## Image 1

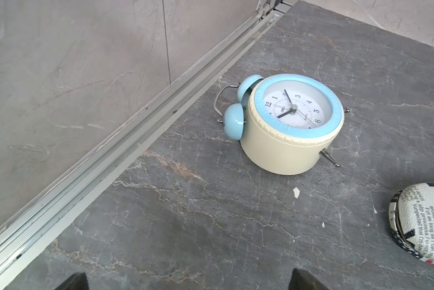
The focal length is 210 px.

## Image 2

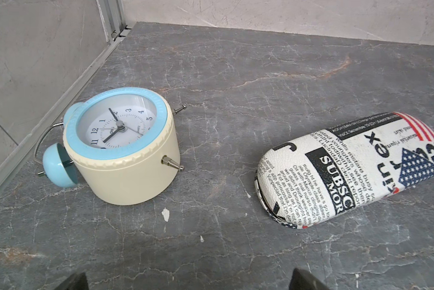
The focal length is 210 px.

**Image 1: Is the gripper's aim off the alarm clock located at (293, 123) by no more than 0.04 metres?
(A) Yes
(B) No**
B

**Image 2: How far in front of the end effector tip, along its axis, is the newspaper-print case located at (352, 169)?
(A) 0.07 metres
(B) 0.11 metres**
A

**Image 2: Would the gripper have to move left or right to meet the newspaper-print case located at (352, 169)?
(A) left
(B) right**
B

